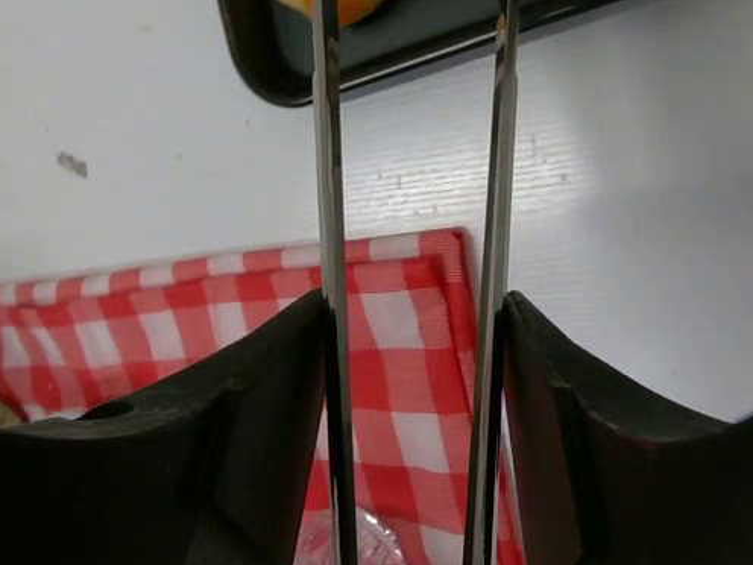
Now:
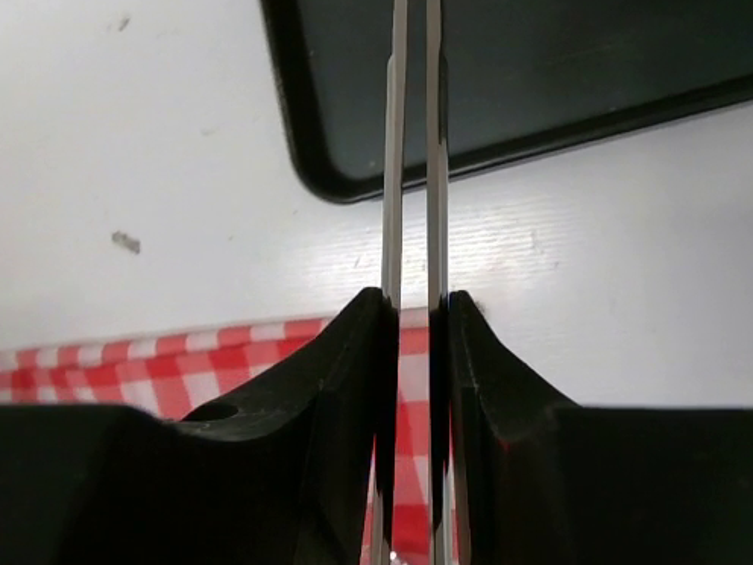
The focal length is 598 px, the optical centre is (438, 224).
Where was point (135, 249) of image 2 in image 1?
[83, 173]
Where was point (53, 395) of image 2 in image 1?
[14, 335]
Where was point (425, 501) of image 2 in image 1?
[408, 462]
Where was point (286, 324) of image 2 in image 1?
[244, 255]
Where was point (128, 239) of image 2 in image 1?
[74, 161]
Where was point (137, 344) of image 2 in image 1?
[91, 279]
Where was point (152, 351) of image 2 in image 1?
[106, 288]
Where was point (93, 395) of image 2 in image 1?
[49, 336]
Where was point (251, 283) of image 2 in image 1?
[205, 208]
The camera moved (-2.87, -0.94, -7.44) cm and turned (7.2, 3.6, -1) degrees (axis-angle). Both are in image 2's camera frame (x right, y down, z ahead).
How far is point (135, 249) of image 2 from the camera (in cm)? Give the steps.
Same point in image 1: (83, 173)
Lens distortion: small
Corrected for the turn = (83, 173) rotated by (-7.2, -3.6, 1) degrees = (32, 241)
Shift in x = 32 - 135 = -103 px
Pixels from centre = 32 - 438 = -406 px
Depth = (focal length * move right - pixels from centre * move ahead) / shift = (598 * (-2.87) - (-406) * (-7.44)) / (-103) = (-1716.26 - 3020.64) / (-103) = -4736.9 / (-103) = 46.0 cm
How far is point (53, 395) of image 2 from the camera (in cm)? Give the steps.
Same point in image 1: (14, 335)
Lens distortion: small
Corrected for the turn = (14, 335) rotated by (-7.2, -3.6, 1) degrees = (-63, 414)
Shift in x = -63 - 53 = -116 px
Pixels from centre = -63 - 438 = -501 px
Depth = (focal length * move right - pixels from centre * move ahead) / shift = (598 * (-2.87) - (-501) * (-7.44)) / (-116) = (-1716.26 - 3727.44) / (-116) = -5443.7 / (-116) = 46.9 cm
